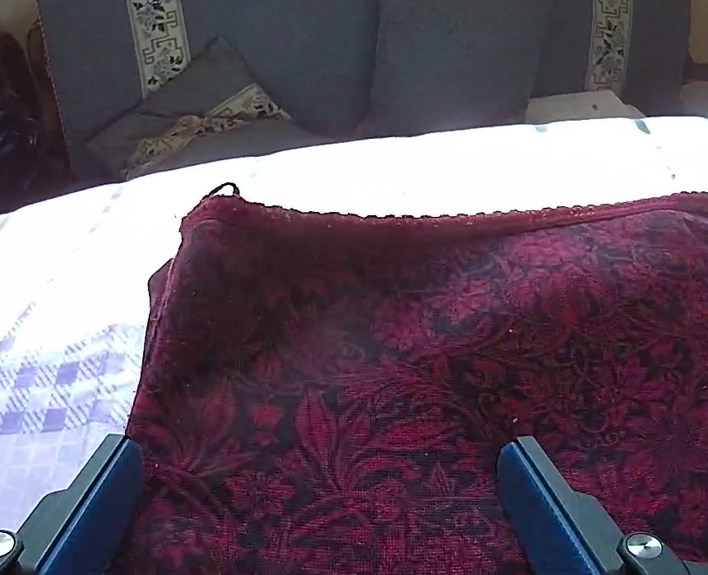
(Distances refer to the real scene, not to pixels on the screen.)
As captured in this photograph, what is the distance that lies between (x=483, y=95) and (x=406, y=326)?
919 millimetres

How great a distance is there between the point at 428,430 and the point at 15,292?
0.839ft

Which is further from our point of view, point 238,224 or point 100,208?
point 100,208

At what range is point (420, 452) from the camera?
118 mm

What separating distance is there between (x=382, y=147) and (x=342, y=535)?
10.54 inches

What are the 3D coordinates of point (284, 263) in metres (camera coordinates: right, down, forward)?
(-0.021, -0.007, 0.152)

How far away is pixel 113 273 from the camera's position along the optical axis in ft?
0.84

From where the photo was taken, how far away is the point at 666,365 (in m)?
0.12

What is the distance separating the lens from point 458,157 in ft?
1.03

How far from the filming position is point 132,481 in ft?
0.34

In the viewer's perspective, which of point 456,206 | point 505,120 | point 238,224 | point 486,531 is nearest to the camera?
point 486,531

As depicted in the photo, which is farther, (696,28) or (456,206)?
(696,28)

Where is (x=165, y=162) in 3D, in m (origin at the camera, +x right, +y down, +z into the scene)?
(-0.339, -0.230, 0.858)

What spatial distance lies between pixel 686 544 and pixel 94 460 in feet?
0.45

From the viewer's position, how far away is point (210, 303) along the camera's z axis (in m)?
0.14

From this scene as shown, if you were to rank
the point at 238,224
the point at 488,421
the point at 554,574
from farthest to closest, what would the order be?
the point at 238,224 > the point at 488,421 > the point at 554,574

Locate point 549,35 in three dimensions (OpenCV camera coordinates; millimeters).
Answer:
(437, -552, 959)

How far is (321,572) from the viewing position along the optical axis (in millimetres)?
97

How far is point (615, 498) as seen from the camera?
0.10 metres

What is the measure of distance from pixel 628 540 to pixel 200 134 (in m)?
0.97

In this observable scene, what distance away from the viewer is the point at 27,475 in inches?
6.46

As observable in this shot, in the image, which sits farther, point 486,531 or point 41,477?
point 41,477

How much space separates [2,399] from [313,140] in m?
0.84
